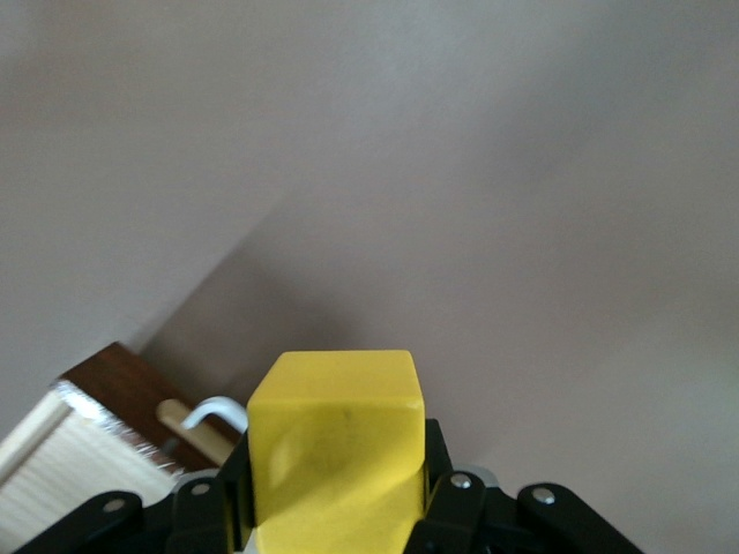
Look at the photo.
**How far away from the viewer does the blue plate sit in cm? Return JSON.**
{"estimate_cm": null}

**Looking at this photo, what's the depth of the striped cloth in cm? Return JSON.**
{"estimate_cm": null}

